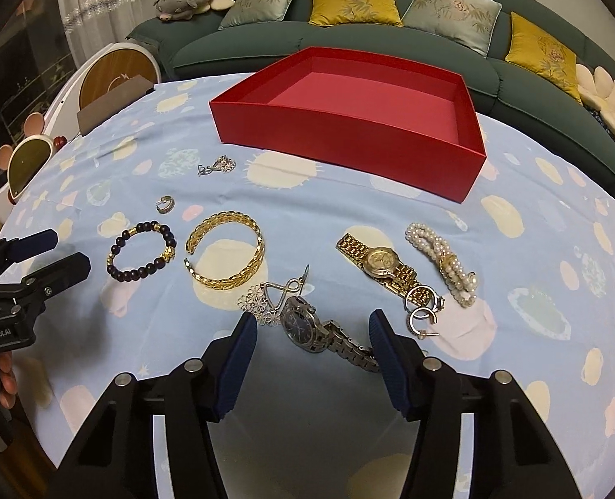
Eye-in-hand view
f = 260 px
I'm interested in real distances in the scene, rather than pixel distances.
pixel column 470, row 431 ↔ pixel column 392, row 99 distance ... 14.1 inches.
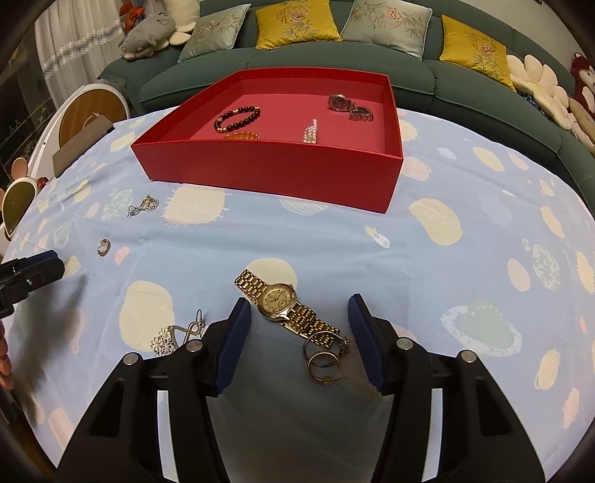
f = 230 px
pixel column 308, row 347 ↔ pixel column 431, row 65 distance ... 40.6 inches.
